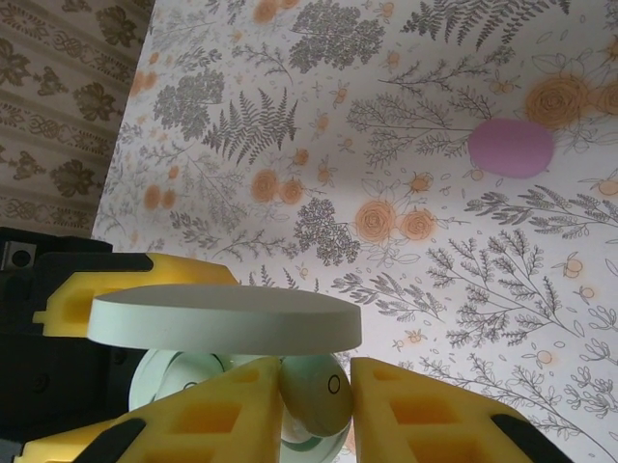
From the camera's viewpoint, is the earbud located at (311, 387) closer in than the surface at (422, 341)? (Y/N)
Y
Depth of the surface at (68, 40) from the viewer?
In camera coordinates, the surface at (68, 40) has a depth of 0.61 meters.
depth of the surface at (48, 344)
From the lens, the surface at (48, 344) is about 0.13 meters away.
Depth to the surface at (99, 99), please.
Seen from the camera, the surface at (99, 99) lies at a depth of 0.67 meters.
